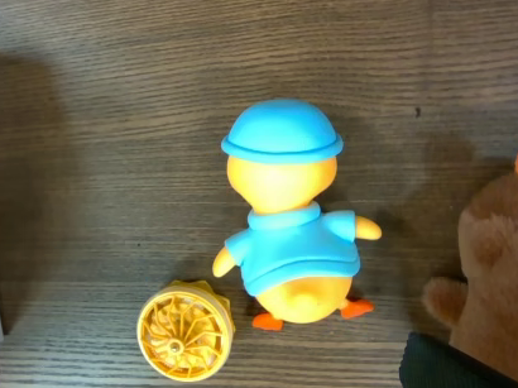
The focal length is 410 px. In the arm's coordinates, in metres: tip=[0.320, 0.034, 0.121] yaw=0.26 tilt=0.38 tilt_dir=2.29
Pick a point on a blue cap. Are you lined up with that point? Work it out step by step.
Blue cap: pixel (283, 132)
Spot straight below the gripper: (240, 255)
Gap right in the image ≈ 0.018 m
Gap up in the image ≈ 0.056 m
Image right, in the arm's axes = (cos(yaw), sin(yaw)) = (cos(0.26), sin(0.26)) = (0.966, 0.257)
Image up, in the arm's axes = (-sin(yaw), cos(yaw)) = (-0.257, 0.966)
Move = gap right · image right + gap up · image up = 0.018 · (0.966, 0.257) + 0.056 · (-0.257, 0.966) = (0.003, 0.059) m
New position = tip + move = (0.320, 0.034) + (0.003, 0.059) = (0.323, 0.093) m
Length of the move = √(0.003² + 0.059²) = 0.059 m
Lined up (within 0.02 m)? 0.059 ≥ 0.02, so no
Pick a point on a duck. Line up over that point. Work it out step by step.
Duck: pixel (295, 255)
Spot straight below the gripper: (240, 255)
Gap right in the image ≈ 0.024 m
Gap up in the image ≈ 0.004 m
Image right, in the arm's axes = (cos(yaw), sin(yaw)) = (cos(0.26), sin(0.26)) = (0.966, 0.257)
Image up, in the arm's axes = (-sin(yaw), cos(yaw)) = (-0.257, 0.966)
Move = gap right · image right + gap up · image up = 0.024 · (0.966, 0.257) + 0.004 · (-0.257, 0.966) = (0.022, 0.010) m
New position = tip + move = (0.320, 0.034) + (0.022, 0.010) = (0.342, 0.044) m
Length of the move = √(0.022² + 0.010²) = 0.024 m
Lined up before the move (within 0.02 m)? 0.024 ≥ 0.02, so no
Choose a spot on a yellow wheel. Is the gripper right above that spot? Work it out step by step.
Yellow wheel: pixel (185, 320)
Spot straight below the gripper: (240, 255)
Gap right in the image ≈ -0.030 m
Gap up in the image ≈ -0.038 m
Image right, in the arm's axes = (cos(yaw), sin(yaw)) = (cos(0.26), sin(0.26)) = (0.966, 0.257)
Image up, in the arm's axes = (-sin(yaw), cos(yaw)) = (-0.257, 0.966)
Move = gap right · image right + gap up · image up = -0.030 · (0.966, 0.257) + (-0.038) · (-0.257, 0.966) = (-0.019, -0.044) m
New position = tip + move = (0.320, 0.034) + (-0.019, -0.044) = (0.301, -0.010) m
Length of the move = √((-0.019)² + (-0.044)²) = 0.048 m
Lined up (within 0.02 m)? 0.048 ≥ 0.02, so no
